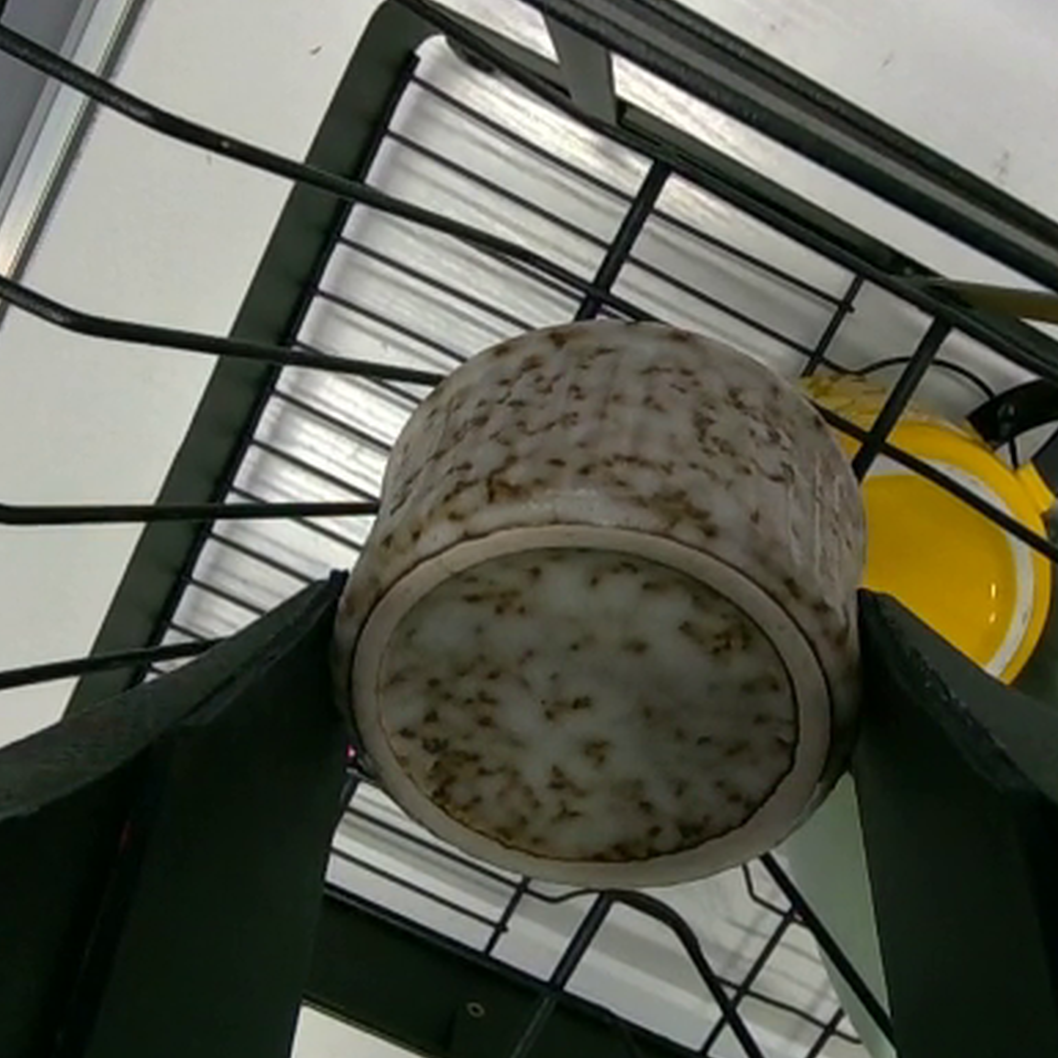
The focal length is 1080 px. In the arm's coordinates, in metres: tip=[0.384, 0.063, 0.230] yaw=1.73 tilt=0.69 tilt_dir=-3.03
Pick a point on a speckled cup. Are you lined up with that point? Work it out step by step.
Speckled cup: pixel (600, 600)
Where the gripper would land if lowered vertically: (607, 610)
Gap right in the image ~ -0.001 m
Gap up in the image ~ 0.008 m
Image right, in the arm's axes = (cos(yaw), sin(yaw)) = (cos(1.73), sin(1.73)) = (-0.159, 0.987)
Image up, in the arm's axes = (-sin(yaw), cos(yaw)) = (-0.987, -0.159)
Move = gap right * image right + gap up * image up = -0.001 * (-0.159, 0.987) + 0.008 * (-0.987, -0.159) = (-0.008, -0.002) m
Goal = tip + move = (0.384, 0.063) + (-0.008, -0.002) = (0.376, 0.061) m
Distance to move = sqrt((-0.008)**2 + (-0.002)**2) = 0.008 m
Lined up (within 0.02 m)? 0.008 < 0.02, so yes
